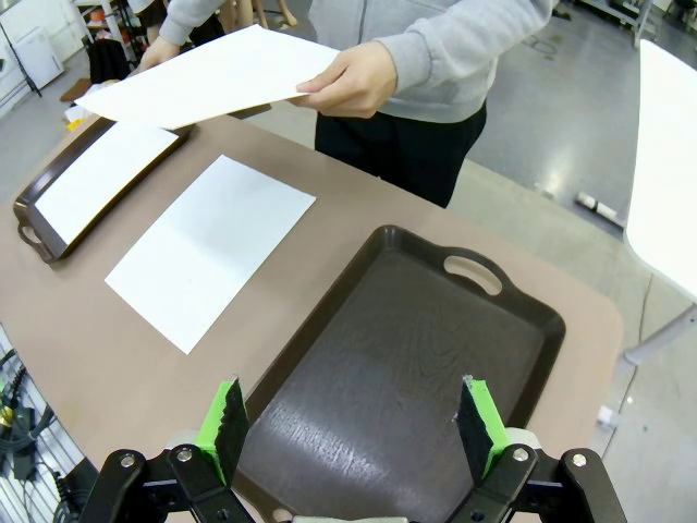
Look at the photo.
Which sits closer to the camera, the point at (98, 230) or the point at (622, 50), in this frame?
the point at (98, 230)
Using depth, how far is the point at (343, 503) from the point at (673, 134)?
~107.8 cm
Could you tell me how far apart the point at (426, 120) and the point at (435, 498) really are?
~61.0 cm
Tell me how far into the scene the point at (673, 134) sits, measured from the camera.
~71.2 cm
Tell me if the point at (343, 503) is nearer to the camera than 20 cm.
no
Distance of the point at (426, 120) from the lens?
~67.9 cm
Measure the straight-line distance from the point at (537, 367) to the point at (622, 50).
~380.4 cm
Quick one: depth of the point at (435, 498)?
~37.9 cm
